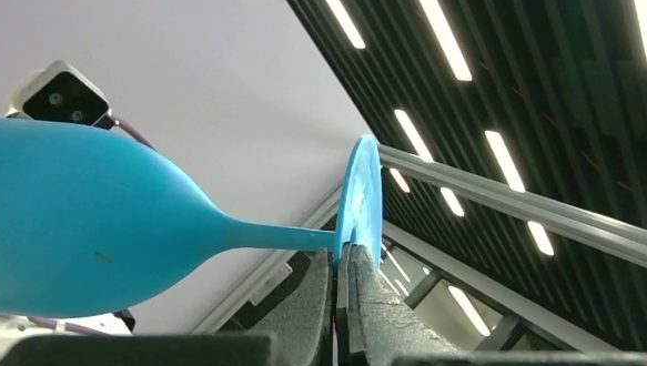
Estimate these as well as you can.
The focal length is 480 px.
**Question:** Please report the distance between the lens and point (387, 100). Give it in feet.
**Answer:** 10.8 feet

**Question:** Please report the distance between the lens and point (232, 0). Give it in feet.
**Answer:** 2.5 feet

**Question:** Please report the distance between the lens and point (467, 97). Give it in feet.
**Answer:** 8.4 feet

